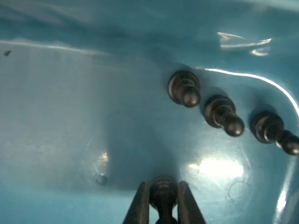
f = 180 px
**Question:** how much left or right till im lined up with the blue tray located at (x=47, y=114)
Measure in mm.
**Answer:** Around 58 millimeters to the left.

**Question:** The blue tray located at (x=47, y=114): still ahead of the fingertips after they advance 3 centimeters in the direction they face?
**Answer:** No.

